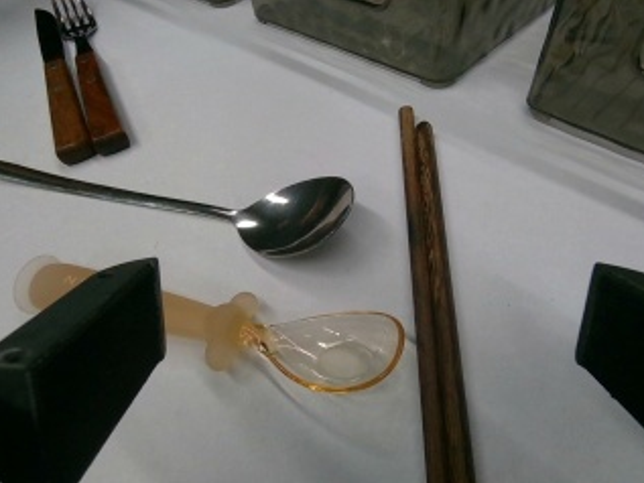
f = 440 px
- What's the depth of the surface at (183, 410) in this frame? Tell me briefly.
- Roughly 13 centimetres from the viewpoint.
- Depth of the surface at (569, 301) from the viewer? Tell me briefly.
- 14 centimetres or so.
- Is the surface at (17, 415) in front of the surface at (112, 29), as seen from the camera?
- yes
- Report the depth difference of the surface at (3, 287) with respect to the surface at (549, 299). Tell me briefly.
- 3 centimetres farther.
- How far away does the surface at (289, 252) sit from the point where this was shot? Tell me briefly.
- It's roughly 15 centimetres from the lens.
